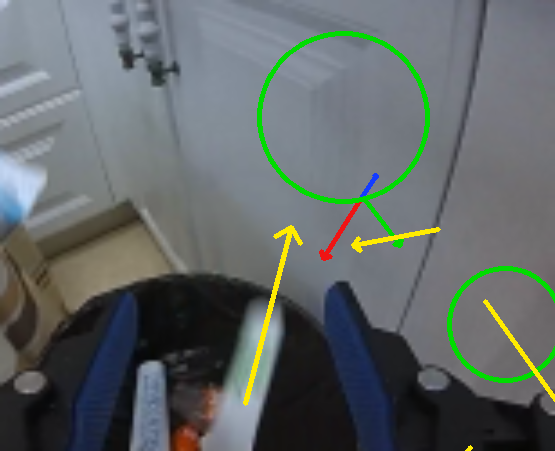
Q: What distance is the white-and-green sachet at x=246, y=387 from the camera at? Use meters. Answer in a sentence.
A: Judging by eye, the white-and-green sachet at x=246, y=387 is 0.366 m from the camera.
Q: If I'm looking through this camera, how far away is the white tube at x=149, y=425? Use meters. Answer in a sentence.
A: The white tube at x=149, y=425 is at a depth of 0.331 m.
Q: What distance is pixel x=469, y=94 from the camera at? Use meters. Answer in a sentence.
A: In camera coordinates, pixel x=469, y=94 has a depth of 0.164 m.
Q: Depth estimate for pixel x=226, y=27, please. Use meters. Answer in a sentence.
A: Pixel x=226, y=27 appears at a camera distance of 0.296 m.
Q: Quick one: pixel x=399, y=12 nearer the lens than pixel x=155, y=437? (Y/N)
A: Y.
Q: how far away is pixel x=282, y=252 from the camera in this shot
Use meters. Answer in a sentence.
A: The depth at pixel x=282, y=252 is 0.384 m.
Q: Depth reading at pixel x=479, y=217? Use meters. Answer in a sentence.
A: In camera coordinates, pixel x=479, y=217 has a depth of 0.188 m.
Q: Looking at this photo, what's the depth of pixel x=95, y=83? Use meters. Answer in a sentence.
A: Looking through the camera, pixel x=95, y=83 is about 0.761 m away.
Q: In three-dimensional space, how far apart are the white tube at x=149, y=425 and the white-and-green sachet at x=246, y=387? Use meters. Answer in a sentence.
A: The estimated distance from the white-and-green sachet at x=246, y=387 to the white tube at x=149, y=425 is 0.092 m.
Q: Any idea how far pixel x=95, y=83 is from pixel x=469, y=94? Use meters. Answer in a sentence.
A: Between pixel x=95, y=83 and pixel x=469, y=94, the distance is 0.772 m.
